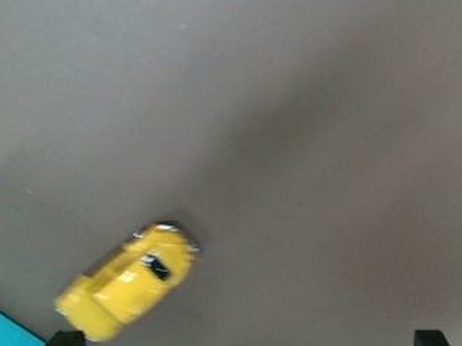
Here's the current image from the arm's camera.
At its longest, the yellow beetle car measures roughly 4.2 inches.
